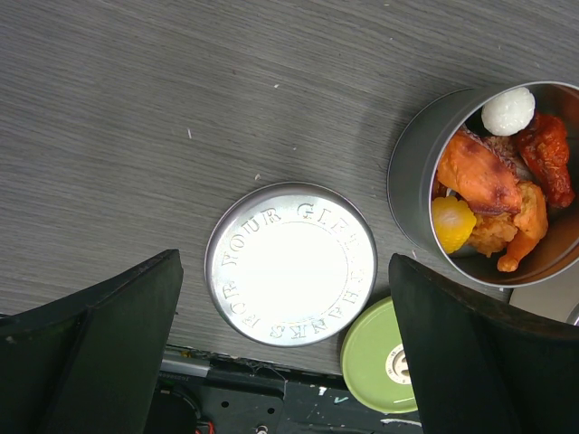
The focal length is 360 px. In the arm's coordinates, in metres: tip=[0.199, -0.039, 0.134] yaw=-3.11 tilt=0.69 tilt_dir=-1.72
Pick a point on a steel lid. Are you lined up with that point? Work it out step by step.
Steel lid: pixel (290, 257)
Going straight down, the gripper lands at: (264, 211)
Error right in the picture ≈ 0.020 m
Error up in the picture ≈ -0.036 m
Picture right, in the arm's axes = (cos(yaw), sin(yaw)) = (cos(-3.11), sin(-3.11)) = (-1.000, -0.032)
Picture up, in the arm's axes = (-sin(yaw), cos(yaw)) = (0.032, -1.000)
Move = error right × picture right + error up × picture up = 0.020 × (-1.000, -0.032) + (-0.036) × (0.032, -1.000) = (-0.021, 0.035) m
Goal = tip + move = (0.199, -0.039) + (-0.021, 0.035) = (0.178, -0.004) m
Length of the move = √((-0.021)² + 0.035²) = 0.041 m
Lined up (within 0.02 m)? 0.041 ≥ 0.02, so no
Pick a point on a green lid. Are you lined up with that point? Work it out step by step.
Green lid: pixel (374, 368)
Going straight down, the gripper lands at: (264, 211)
Error right in the picture ≈ 0.095 m
Error up in the picture ≈ -0.141 m
Picture right, in the arm's axes = (cos(yaw), sin(yaw)) = (cos(-3.11), sin(-3.11)) = (-1.000, -0.032)
Picture up, in the arm's axes = (-sin(yaw), cos(yaw)) = (0.032, -1.000)
Move = error right × picture right + error up × picture up = 0.095 × (-1.000, -0.032) + (-0.141) × (0.032, -1.000) = (-0.100, 0.138) m
Goal = tip + move = (0.199, -0.039) + (-0.100, 0.138) = (0.099, 0.099) m
Length of the move = √((-0.100)² + 0.138²) = 0.170 m
Lined up (within 0.02 m)? 0.170 ≥ 0.02, so no
